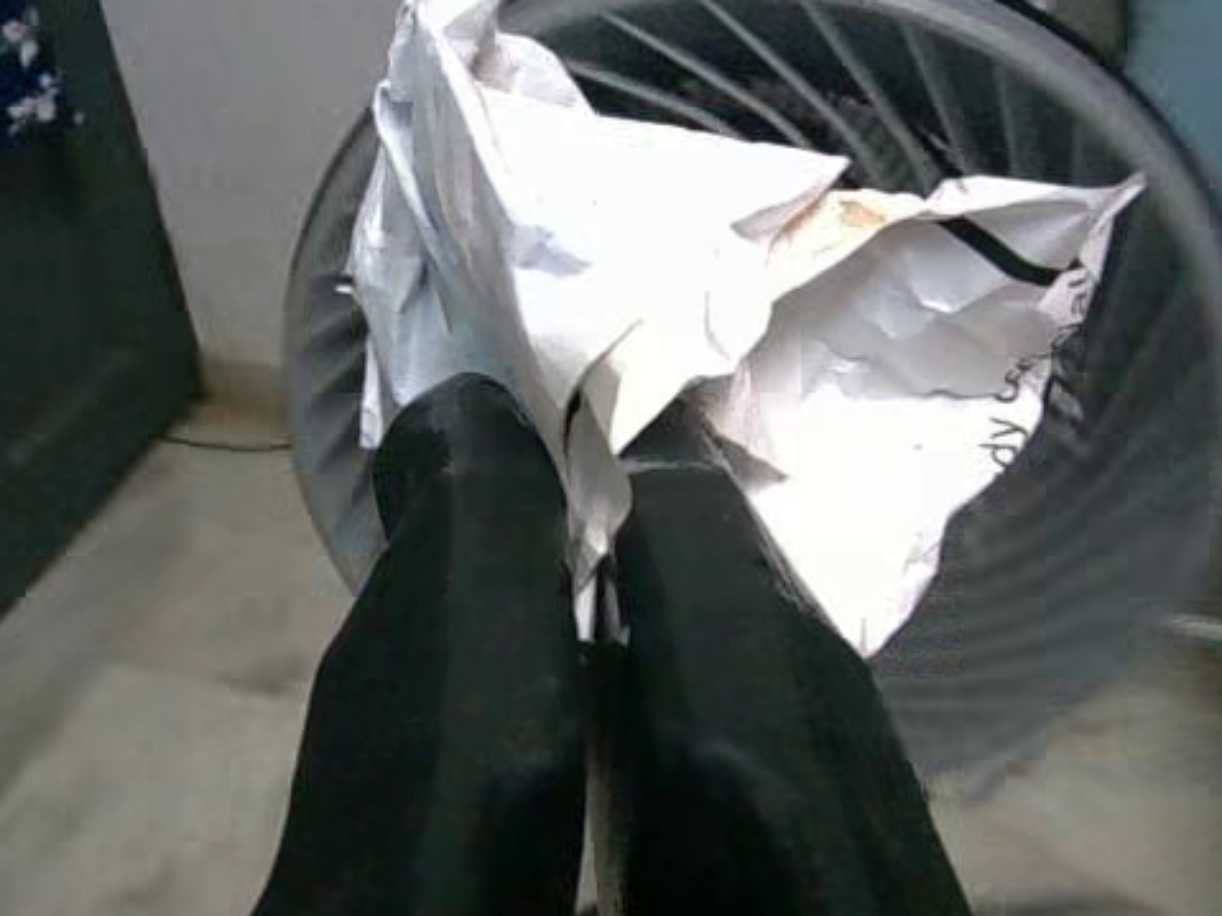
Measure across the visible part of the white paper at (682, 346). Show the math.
True span: about 7.5 cm
Edges: (354, 234), (1008, 459)
Apparent span = sqrt((1008 - 354)^2 + (459 - 234)^2) = 692 px
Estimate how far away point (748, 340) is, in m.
0.080
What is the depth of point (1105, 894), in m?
0.842
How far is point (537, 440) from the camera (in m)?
0.073
